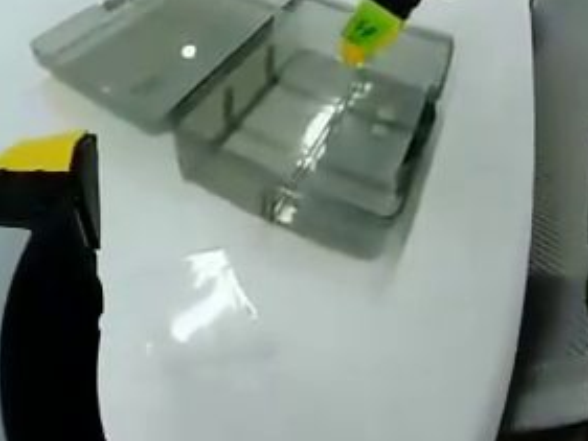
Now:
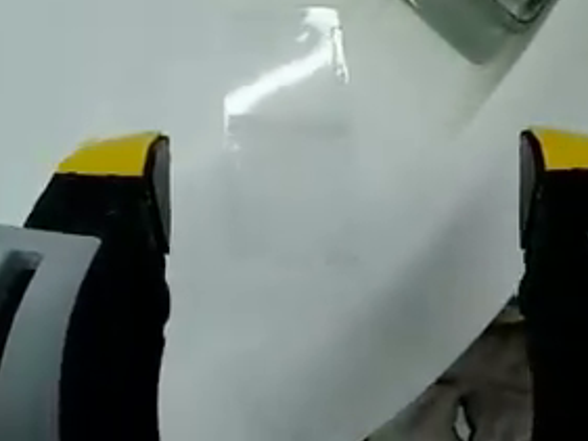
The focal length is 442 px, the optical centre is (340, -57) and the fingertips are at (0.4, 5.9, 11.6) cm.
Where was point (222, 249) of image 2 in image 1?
out of view
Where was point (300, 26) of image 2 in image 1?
[192, 273]
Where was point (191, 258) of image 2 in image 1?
out of view
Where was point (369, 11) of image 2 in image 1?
[252, 244]
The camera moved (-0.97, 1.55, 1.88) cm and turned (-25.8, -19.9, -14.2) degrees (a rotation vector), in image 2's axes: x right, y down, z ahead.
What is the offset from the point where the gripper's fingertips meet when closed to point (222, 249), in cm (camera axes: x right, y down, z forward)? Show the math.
In image 1: out of view, so can't triangulate
Depth ≈ 13.0 cm
Right of the camera ≈ -4.3 cm
Down from the camera ≈ 11.4 cm
From the fingertips = (right, down, depth) − fingertips = (-4.3, 11.4, 13.0) − (0.4, 5.9, 11.6) = (-4.7, 5.5, 1.4) cm
Between the fingers? no
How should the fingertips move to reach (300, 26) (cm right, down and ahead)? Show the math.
In image 1: (192, 273)
Lens distortion: too large to triangulate
Depth ≈ 19.4 cm
Right of the camera = (x − centre x) × depth ÷ focal length = (300 − 340) × 19.4 ÷ 442 = -1.8 cm
Down from the camera = (y − centre y) × depth ÷ focal length = (26 − (-57)) × 19.4 ÷ 442 = 3.6 cm
From the fingertips = (right, down, depth) − fingertips = (-1.8, 3.6, 19.4) − (0.4, 5.9, 11.6) = (-2.2, -2.3, 7.8) cm
Between the fingers? no
